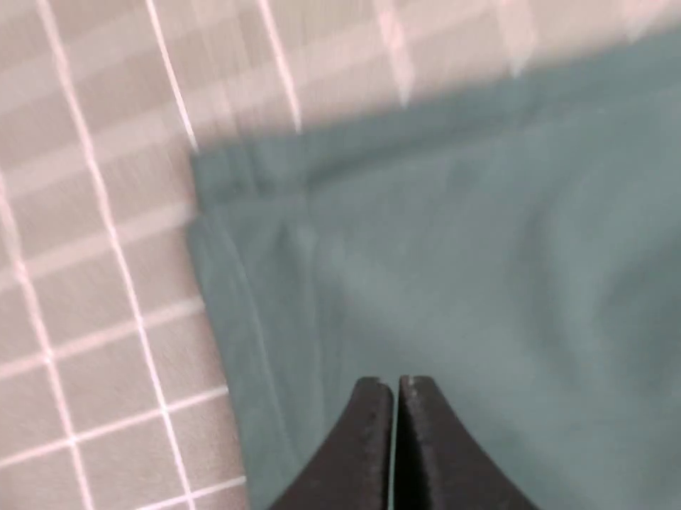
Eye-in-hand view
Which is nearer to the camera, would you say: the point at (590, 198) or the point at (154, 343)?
point at (590, 198)
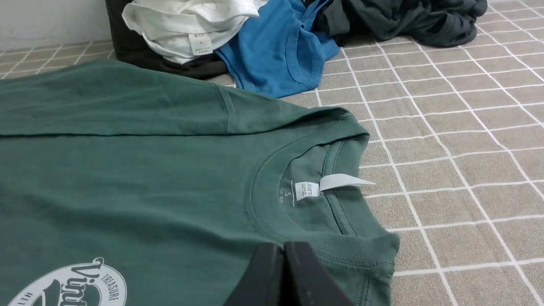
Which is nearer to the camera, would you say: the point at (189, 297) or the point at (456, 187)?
point at (189, 297)
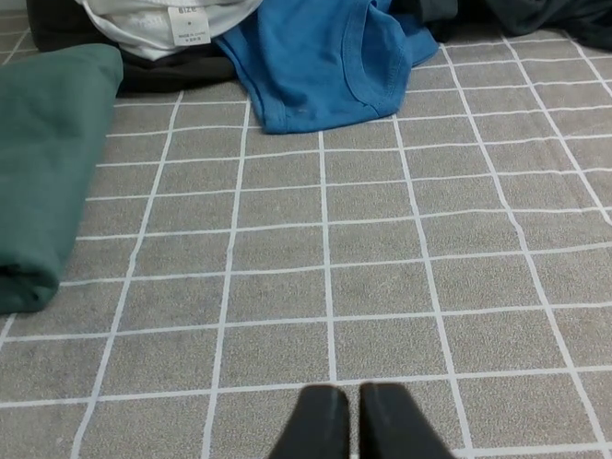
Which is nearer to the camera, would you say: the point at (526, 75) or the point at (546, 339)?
point at (546, 339)
